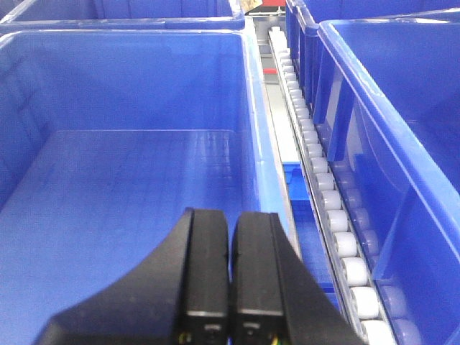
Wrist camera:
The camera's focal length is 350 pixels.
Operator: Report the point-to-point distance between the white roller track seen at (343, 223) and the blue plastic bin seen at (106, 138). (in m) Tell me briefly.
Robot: Estimated: 0.361 m.
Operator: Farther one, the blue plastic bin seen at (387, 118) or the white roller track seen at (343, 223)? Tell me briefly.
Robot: The white roller track, it's more distant.
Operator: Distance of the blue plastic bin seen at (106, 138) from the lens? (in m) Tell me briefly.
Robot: 0.546 m from the camera.
